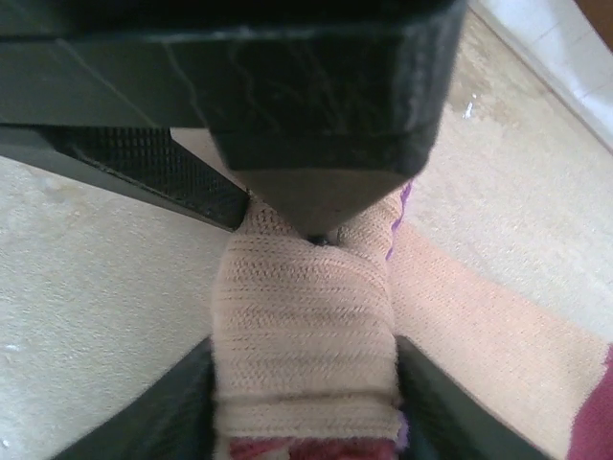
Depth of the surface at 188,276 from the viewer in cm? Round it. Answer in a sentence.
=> It's roughly 11cm from the lens.
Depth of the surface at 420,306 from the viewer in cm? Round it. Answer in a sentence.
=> It's roughly 14cm from the lens.
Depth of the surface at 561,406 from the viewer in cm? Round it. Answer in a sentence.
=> It's roughly 15cm from the lens.
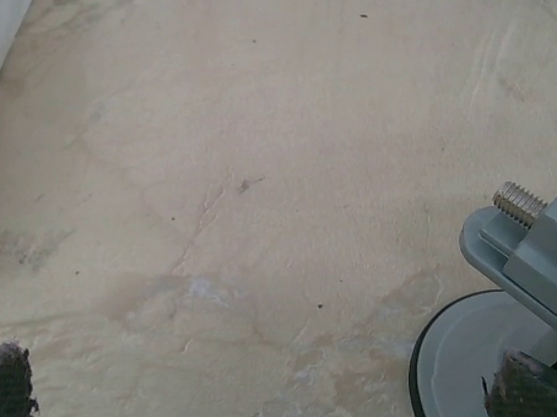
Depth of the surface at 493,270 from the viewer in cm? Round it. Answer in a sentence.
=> It's roughly 12cm from the lens.
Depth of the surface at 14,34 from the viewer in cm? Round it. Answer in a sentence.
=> It's roughly 32cm from the lens.
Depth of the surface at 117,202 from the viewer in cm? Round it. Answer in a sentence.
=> It's roughly 22cm from the lens.
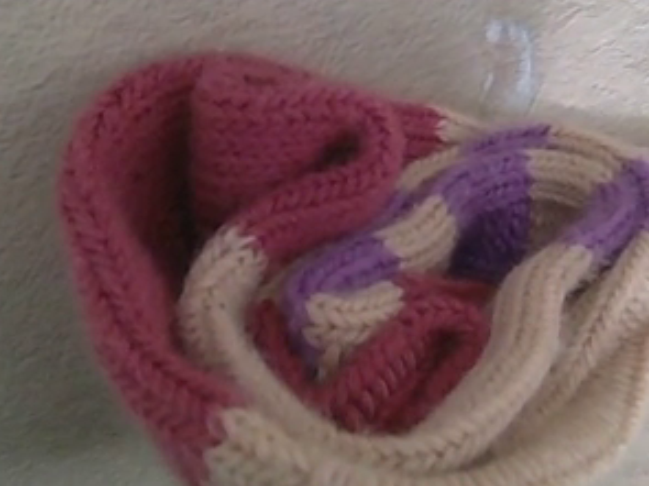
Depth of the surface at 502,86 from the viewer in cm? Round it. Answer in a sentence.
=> It's roughly 10cm from the lens.
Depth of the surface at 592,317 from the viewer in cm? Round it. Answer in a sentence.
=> It's roughly 8cm from the lens.
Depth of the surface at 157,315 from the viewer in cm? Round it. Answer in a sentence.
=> It's roughly 7cm from the lens.
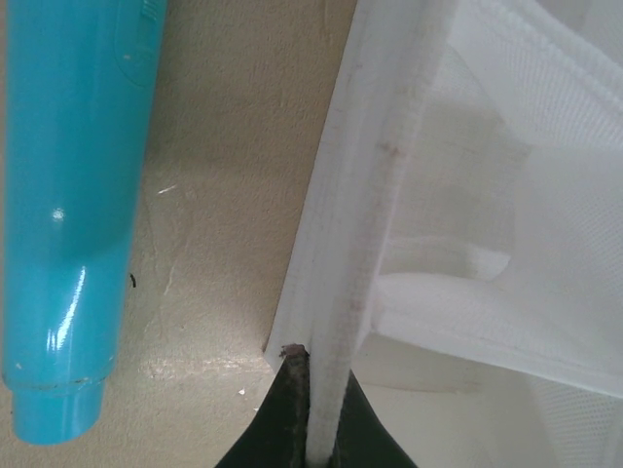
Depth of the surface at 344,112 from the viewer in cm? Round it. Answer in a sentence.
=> It's roughly 14cm from the lens.
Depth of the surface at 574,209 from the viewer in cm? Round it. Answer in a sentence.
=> It's roughly 16cm from the lens.
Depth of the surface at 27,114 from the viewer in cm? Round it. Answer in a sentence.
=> It's roughly 9cm from the lens.
